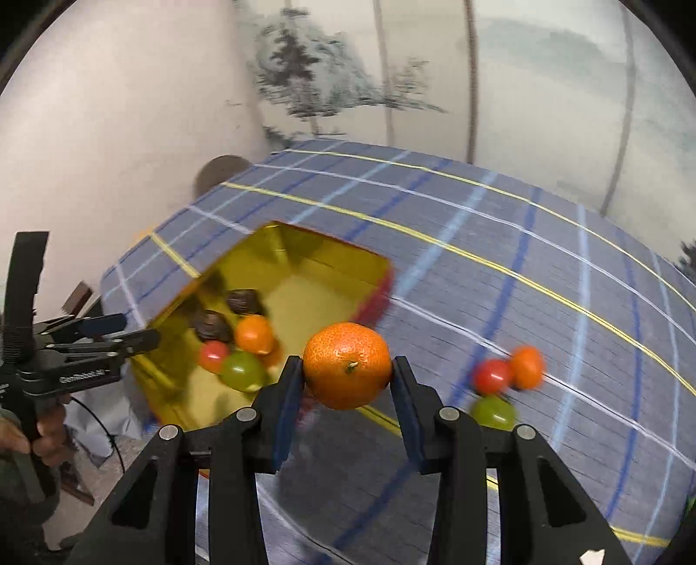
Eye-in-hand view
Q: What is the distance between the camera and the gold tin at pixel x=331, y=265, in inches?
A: roughly 12.0 in
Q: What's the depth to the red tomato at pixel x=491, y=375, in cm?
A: roughly 17.5 cm
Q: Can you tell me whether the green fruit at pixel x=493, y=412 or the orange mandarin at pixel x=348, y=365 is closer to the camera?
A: the orange mandarin
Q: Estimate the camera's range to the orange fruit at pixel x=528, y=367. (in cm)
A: roughly 16.7 cm
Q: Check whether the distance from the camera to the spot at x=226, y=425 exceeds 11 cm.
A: no
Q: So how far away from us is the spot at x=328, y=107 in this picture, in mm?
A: roughly 1154 mm
